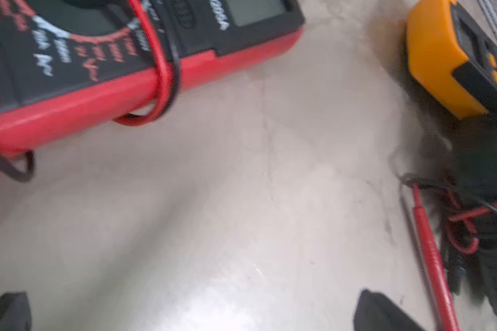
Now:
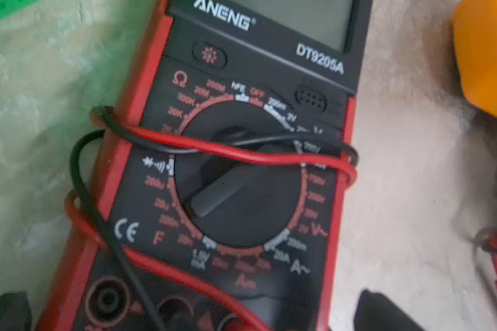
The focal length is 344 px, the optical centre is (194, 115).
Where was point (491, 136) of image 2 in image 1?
[422, 112]
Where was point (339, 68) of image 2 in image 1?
moved
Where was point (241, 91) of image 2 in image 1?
moved
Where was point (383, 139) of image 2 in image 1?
[348, 82]
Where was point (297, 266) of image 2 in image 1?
moved
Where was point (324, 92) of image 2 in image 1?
moved
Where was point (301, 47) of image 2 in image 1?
moved
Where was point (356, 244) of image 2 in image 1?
[319, 148]
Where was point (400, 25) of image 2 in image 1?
[370, 8]
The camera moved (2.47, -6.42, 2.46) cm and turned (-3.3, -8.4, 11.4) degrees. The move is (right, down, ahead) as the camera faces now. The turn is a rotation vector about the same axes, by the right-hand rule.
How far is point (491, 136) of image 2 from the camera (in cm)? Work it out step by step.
Same point in image 1: (422, 112)
Lens distortion: small
Without the rotation = (422, 112) rotated by (3.3, 8.4, -11.4) degrees = (496, 34)
Disparity in y = 34 - 136 = -102 px
Pixels from centre = 34 - 115 = -81 px
Depth = (focal length * move down - pixels from centre * move ahead) / disparity = (344 * (-6.42) - (-81) * 2.46) / (-102) = (-2208.48 - (-199.26)) / (-102) = -2009.22 / (-102) = 19.7 cm
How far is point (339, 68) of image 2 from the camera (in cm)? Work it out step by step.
Same point in image 1: it moved, so can't triangulate
Depth ≈ 13.0 cm
